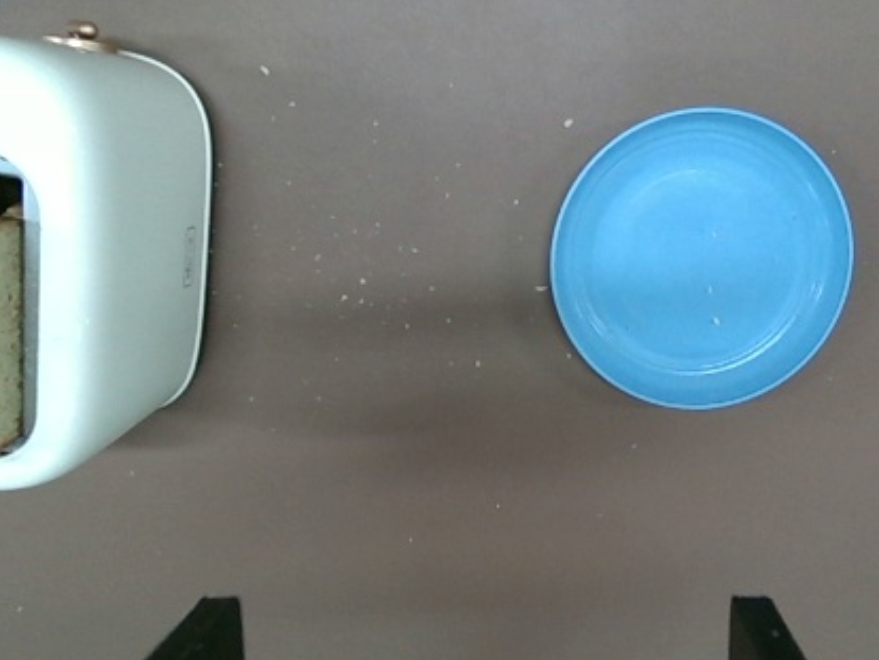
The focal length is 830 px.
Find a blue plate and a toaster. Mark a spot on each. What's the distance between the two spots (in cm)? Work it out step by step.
Blue plate: at (701, 234), depth: about 55.3 cm
Toaster: at (75, 128), depth: about 37.8 cm
Offset across the image: about 32.5 cm
Depth offset = 55.3 - 37.8 = 17.5 cm
Distance = sqrt(offset across the image^2 + depth offset^2) = sqrt(32.5^2 + 17.5^2) = 36.9 cm
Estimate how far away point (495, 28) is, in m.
0.53
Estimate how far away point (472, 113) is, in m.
0.54
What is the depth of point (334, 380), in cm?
57.0
